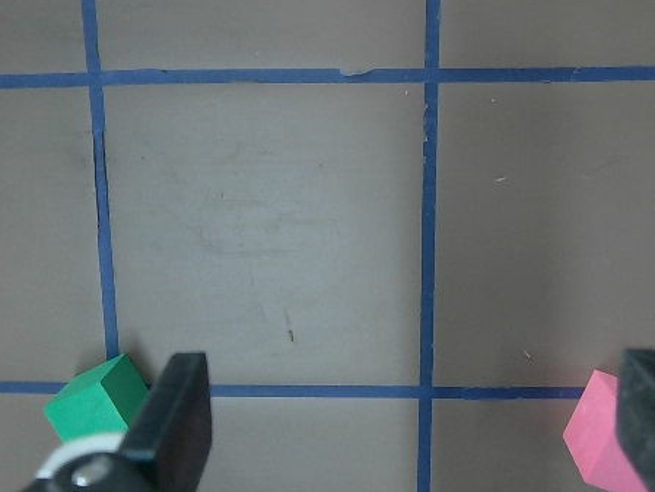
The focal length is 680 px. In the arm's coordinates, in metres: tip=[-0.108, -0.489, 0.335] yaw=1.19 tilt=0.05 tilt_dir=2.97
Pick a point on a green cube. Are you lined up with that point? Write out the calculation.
Green cube: at (104, 399)
Where the gripper would land: (395, 180)
Error right in the image: about -0.204 m
Error up in the image: about -0.145 m
Image right, in the arm's axes = (cos(yaw), sin(yaw)) = (cos(1.19), sin(1.19)) = (0.372, 0.928)
Image up, in the arm's axes = (-sin(yaw), cos(yaw)) = (-0.928, 0.372)
Move = error right * image right + error up * image up = -0.204 * (0.372, 0.928) + (-0.145) * (-0.928, 0.372) = (0.059, -0.243) m
Goal = tip + move = (-0.108, -0.489) + (0.059, -0.243) = (-0.049, -0.732) m
Length of the move = sqrt(0.059^2 + (-0.243)^2) = 0.250 m
Lined up (within 0.02 m)? 0.250 >= 0.02, so no
